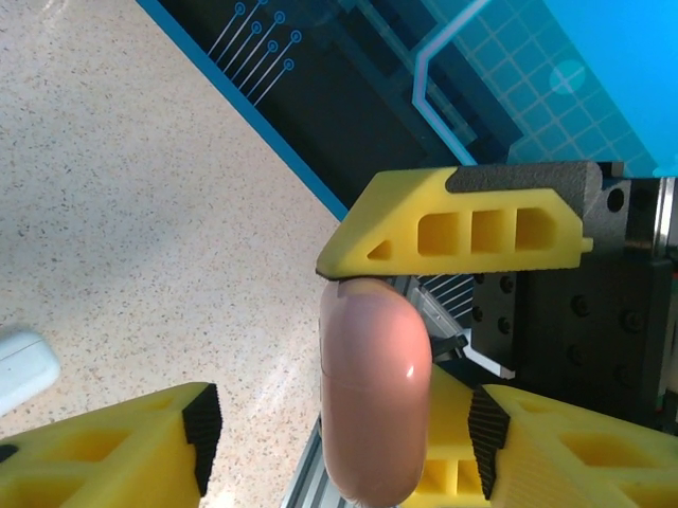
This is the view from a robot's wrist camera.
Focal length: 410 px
How far must I translate sideways so my jaws align with the case located at (373, 392)? In inches, please. -> 0.2 inches to the right.
Determine, in the wrist camera frame, whether the TCP must shift up or down to point straight at the case located at (373, 392). -> Up.
